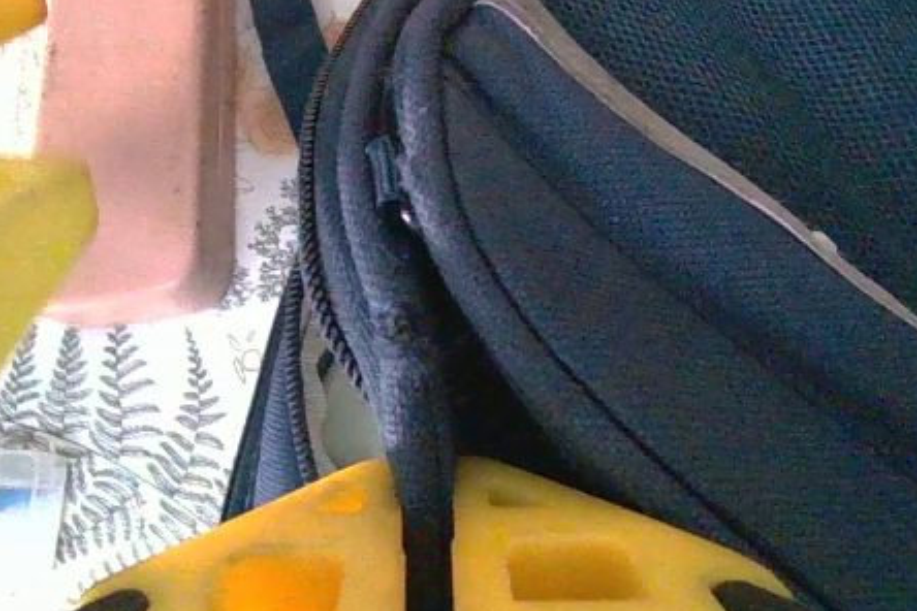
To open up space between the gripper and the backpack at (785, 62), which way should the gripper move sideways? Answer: left
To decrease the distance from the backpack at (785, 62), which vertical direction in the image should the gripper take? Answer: up
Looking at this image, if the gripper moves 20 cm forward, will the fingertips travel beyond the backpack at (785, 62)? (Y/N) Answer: Y
